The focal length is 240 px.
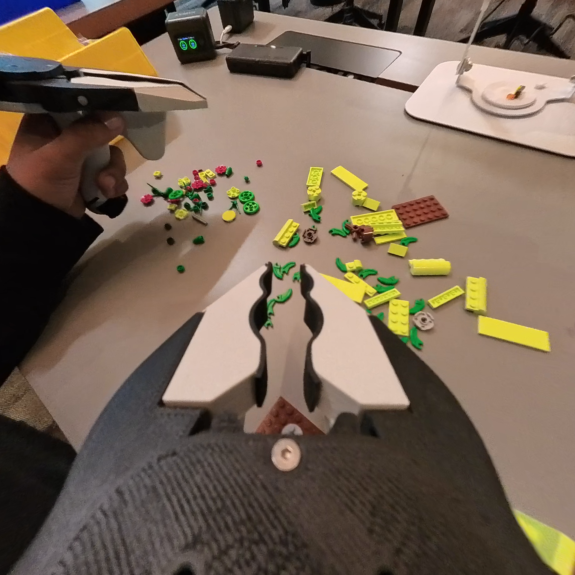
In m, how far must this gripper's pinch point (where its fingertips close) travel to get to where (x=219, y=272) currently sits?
0.12

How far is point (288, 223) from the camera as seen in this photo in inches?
10.31

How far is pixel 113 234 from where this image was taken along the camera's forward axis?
28.9cm

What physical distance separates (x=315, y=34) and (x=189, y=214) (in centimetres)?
49.8

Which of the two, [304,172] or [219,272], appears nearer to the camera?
[219,272]

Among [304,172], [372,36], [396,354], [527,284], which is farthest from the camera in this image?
[372,36]

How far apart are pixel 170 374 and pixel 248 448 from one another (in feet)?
0.11

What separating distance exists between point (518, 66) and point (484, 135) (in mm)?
191

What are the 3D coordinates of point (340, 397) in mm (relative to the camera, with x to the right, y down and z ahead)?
(15, 30, 66)

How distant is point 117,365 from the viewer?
216mm

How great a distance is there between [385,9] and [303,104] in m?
2.89

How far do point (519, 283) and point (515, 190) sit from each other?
120 mm

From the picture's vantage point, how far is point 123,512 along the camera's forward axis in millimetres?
42

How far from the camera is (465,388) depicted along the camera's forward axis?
0.599ft

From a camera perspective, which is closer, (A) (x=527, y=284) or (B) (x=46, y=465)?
(B) (x=46, y=465)

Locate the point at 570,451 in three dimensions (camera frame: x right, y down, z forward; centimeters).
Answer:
(18.8, 10.9, 16.0)

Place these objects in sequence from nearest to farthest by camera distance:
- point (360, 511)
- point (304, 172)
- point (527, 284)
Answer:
point (360, 511)
point (527, 284)
point (304, 172)

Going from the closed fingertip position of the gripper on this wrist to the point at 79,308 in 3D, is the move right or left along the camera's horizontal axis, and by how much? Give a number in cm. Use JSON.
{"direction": "left", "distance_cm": 21.3}

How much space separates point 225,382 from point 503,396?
215 millimetres

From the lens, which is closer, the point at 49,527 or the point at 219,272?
the point at 49,527

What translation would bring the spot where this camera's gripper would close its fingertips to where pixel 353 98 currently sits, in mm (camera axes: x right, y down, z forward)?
(102, -278, 220)

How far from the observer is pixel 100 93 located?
0.579ft

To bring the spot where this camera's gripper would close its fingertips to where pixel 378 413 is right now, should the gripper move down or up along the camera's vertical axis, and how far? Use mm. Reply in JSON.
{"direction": "down", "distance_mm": 47}

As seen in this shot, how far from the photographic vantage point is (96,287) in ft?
0.84

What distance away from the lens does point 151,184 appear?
324mm

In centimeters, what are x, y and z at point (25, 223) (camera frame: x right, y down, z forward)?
(-21.9, -5.4, 20.2)

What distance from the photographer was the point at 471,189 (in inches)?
10.63
